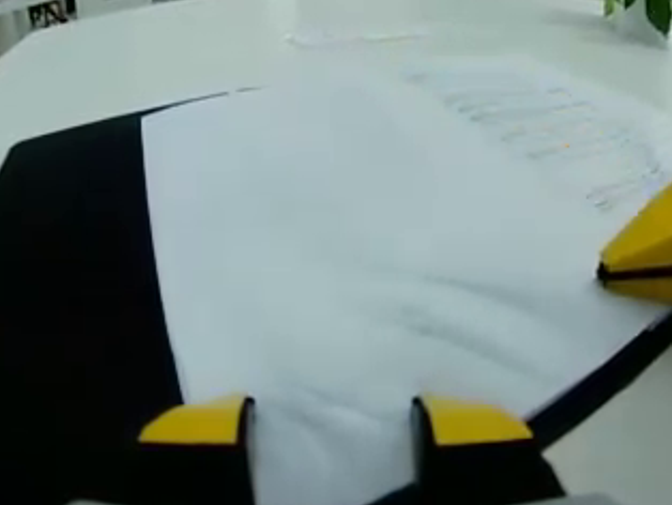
Depth of the surface at (615, 439) from the viewer, in centimeters?

Roughly 11 centimeters

How far apart, point to point, are the surface at (426, 366) and the surface at (439, 127), in centimeters?

Roughly 17 centimeters

From where this photo was taken, how far away is the surface at (426, 366), in centimeters?

Roughly 14 centimeters

I want to know how far the surface at (399, 88) is from the camera. Use centimeters.

Roughly 31 centimeters

How far is the surface at (399, 88) away from the surface at (3, 324), in centimeters?

Roughly 29 centimeters

